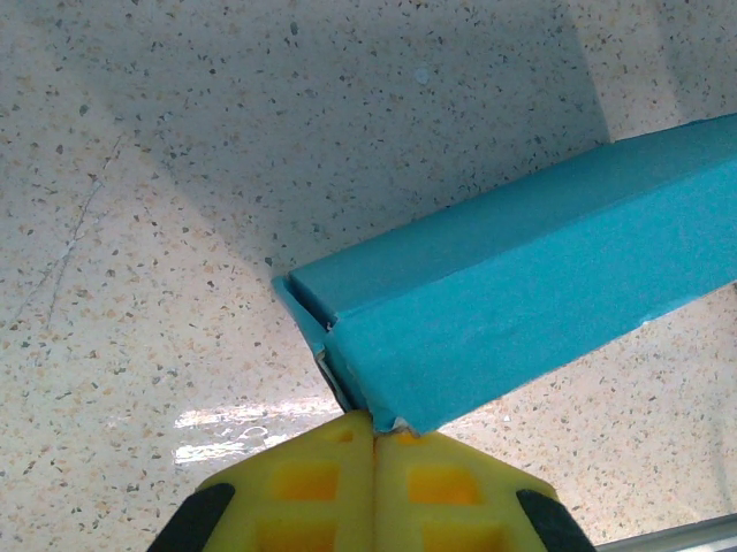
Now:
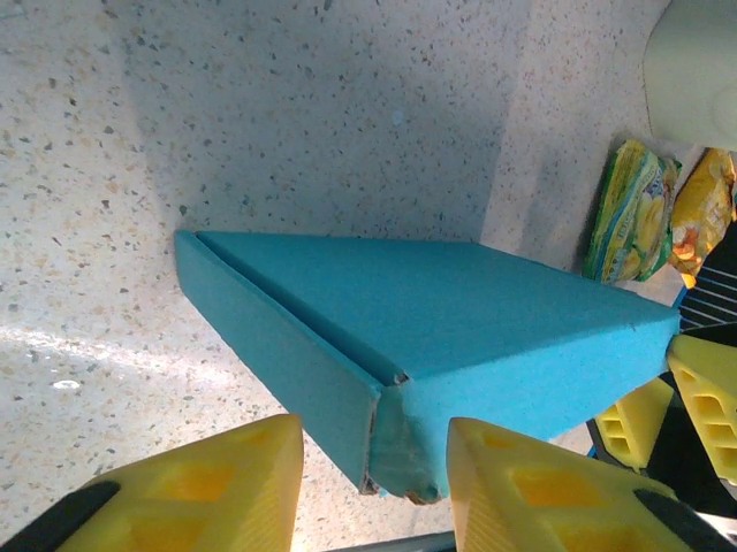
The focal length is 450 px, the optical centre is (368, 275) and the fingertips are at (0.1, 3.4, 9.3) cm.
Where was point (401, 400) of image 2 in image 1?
[336, 344]
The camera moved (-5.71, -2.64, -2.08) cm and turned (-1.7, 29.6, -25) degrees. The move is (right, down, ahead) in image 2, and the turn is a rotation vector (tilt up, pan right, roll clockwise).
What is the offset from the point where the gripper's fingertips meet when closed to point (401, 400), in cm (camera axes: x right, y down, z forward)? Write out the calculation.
Match in image 1: (336, 344)
Lens distortion: small
Corrected for the turn = (336, 344) rotated by (1.7, -29.6, 25) degrees = (46, 261)
Parallax in x = 46 − 401 = -355 px
Pixels from centre = 46 − 368 = -322 px
Depth = (focal length × move right − pixels from centre × move ahead) ÷ parallax = (450 × (-5.71) − (-322) × (-2.08)) ÷ (-355) = (-2569.5 − 669.76) ÷ (-355) = -3239.26 ÷ (-355) = 9.1 cm
Right of the camera = (x − centre x) × depth ÷ focal length = (401 − 368) × 9.1 ÷ 450 = 0.7 cm
Down from the camera = (y − centre y) × depth ÷ focal length = (400 − 275) × 9.1 ÷ 450 = 2.5 cm
From the fingertips = (right, down, depth) − fingertips = (0.7, 2.5, 9.1) − (0.1, 3.4, 9.3) = (0.6, -0.9, -0.2) cm
Is that point where the fingertips would close? yes
